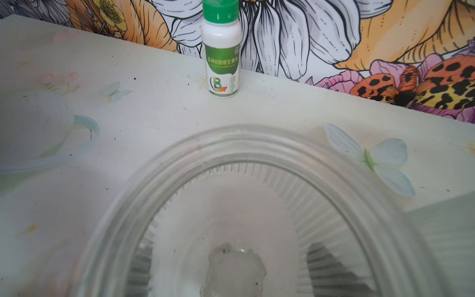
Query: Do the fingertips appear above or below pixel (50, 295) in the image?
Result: above
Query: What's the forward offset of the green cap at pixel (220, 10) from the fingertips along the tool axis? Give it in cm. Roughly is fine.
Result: 16
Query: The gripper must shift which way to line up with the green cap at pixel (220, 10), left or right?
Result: left
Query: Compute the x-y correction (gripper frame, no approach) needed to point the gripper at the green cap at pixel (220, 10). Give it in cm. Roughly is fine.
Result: left 2, up 14
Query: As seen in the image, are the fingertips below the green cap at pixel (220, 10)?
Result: yes
